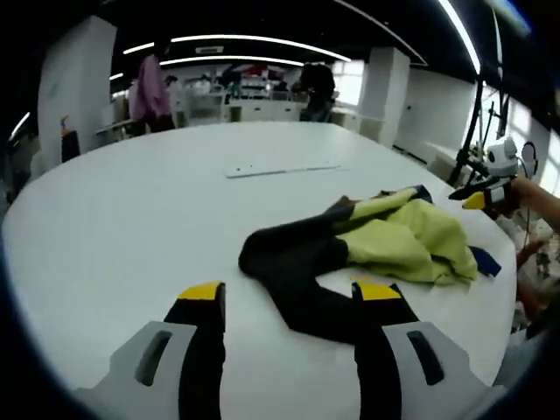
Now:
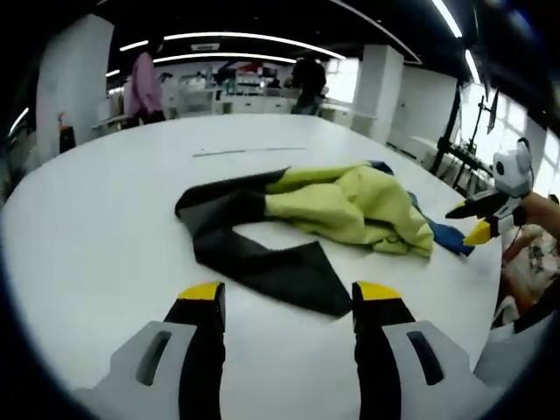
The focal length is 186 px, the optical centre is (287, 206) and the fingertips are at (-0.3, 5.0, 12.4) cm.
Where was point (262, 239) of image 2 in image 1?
[344, 290]
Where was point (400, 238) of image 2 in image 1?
[452, 270]
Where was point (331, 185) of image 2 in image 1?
[399, 225]
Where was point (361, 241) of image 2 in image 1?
[429, 279]
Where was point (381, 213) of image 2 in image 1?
[442, 251]
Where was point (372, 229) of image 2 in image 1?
[434, 266]
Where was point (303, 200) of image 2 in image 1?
[379, 244]
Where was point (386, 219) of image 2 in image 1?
[446, 256]
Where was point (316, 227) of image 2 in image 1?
[391, 269]
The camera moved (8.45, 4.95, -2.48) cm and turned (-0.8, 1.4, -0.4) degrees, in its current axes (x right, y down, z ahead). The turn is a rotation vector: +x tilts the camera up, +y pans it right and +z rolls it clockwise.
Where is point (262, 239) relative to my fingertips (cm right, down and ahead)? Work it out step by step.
Match in image 1: (344, 290)
Lens distortion: too large to triangulate
Depth ≈ 20.4 cm
Right of the camera = (x - centre x) × depth / focal length = (262 - 287) × 20.4 / 186 = -2.7 cm
Down from the camera = (y - centre y) × depth / focal length = (239 - 206) × 20.4 / 186 = 3.6 cm
Offset = (right, down, depth) - fingertips = (-2.7, 3.6, 20.4) - (-0.3, 5.0, 12.4) = (-2.4, -1.4, 8.0) cm
Between the fingers? no
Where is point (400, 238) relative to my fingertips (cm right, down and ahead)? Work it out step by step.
Match in image 1: (452, 270)
Lens distortion: too large to triangulate
Depth ≈ 20.2 cm
Right of the camera ≈ 14.3 cm
Down from the camera ≈ 4.0 cm
Offset = (right, down, depth) - fingertips = (14.3, 4.0, 20.2) - (-0.3, 5.0, 12.4) = (14.6, -1.0, 7.8) cm
Between the fingers? no
